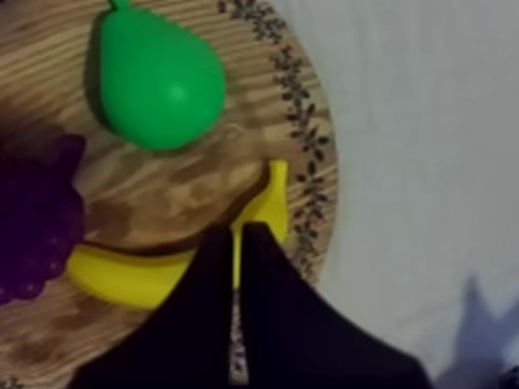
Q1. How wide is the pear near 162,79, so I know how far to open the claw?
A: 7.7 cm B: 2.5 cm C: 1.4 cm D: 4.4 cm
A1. A

